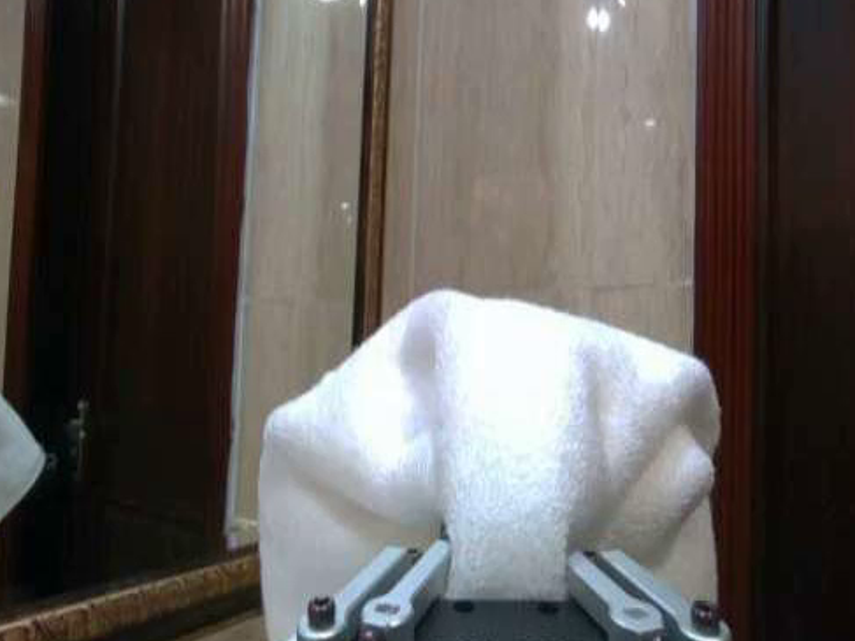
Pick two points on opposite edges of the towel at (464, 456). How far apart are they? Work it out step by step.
True size ≈ 20.4 cm
Endpoints: (260, 477), (719, 430)
Apparent size = √((719 − 260)² + (477 − 430)²) = 461 px
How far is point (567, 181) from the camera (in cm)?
70.4
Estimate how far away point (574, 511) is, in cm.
18.2
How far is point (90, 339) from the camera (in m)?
1.246
